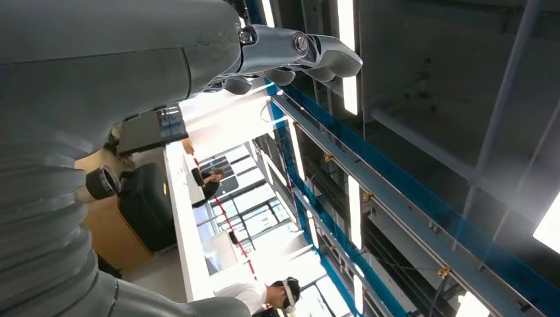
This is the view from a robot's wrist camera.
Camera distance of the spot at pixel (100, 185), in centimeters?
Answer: 73.6
